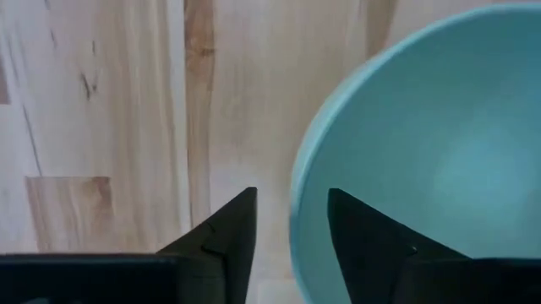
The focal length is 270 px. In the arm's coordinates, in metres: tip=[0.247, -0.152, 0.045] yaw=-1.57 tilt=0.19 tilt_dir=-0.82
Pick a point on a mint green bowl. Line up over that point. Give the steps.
Mint green bowl: at (421, 140)
Going straight down, the gripper lands at: (297, 202)
Gap right in the picture ~ 0.083 m
Gap up in the picture ~ 0.015 m
Picture right, in the arm's axes = (cos(yaw), sin(yaw)) = (cos(-1.57), sin(-1.57)) = (0.001, -1.000)
Picture up, in the arm's axes = (-sin(yaw), cos(yaw)) = (1.000, 0.001)
Move = gap right * picture right + gap up * picture up = 0.083 * (0.001, -1.000) + 0.015 * (1.000, 0.001) = (0.015, -0.083) m
Goal = tip + move = (0.247, -0.152) + (0.015, -0.083) = (0.262, -0.235) m
Length of the move = sqrt(0.015**2 + (-0.083)**2) = 0.084 m
Lined up before the move (within 0.02 m)? 0.084 >= 0.02, so no
